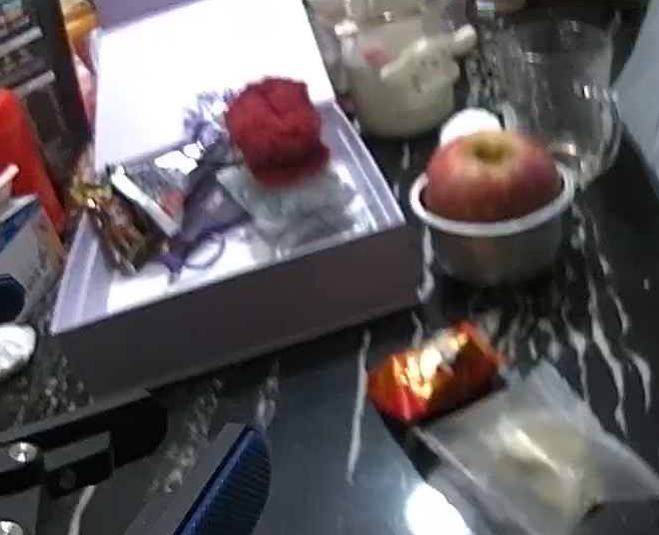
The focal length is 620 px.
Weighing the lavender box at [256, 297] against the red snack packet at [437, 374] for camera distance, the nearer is the red snack packet.
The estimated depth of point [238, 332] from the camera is 35.6 centimeters.
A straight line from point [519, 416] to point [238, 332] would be 16.9 centimeters long.
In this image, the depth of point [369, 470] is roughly 28.0 centimeters.
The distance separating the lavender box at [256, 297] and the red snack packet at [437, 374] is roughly 11.7 centimeters.
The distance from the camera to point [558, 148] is 40.5 centimeters.
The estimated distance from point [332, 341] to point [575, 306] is 14.3 centimeters.
